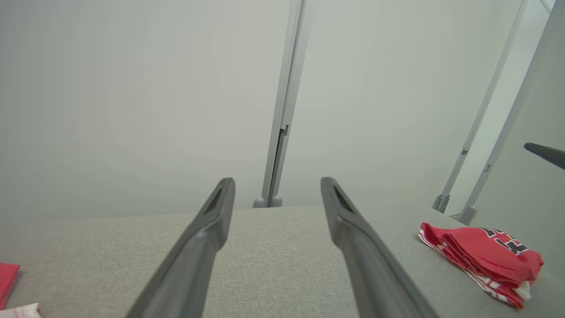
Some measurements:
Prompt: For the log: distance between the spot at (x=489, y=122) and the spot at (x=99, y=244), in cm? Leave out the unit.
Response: 147.8

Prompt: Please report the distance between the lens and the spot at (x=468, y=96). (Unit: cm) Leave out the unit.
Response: 94.8

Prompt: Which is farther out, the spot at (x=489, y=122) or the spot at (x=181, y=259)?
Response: spot at (x=489, y=122)

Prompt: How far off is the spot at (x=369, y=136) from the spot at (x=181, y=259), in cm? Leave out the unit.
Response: 87.1

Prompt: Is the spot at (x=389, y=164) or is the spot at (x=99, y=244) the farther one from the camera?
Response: spot at (x=389, y=164)

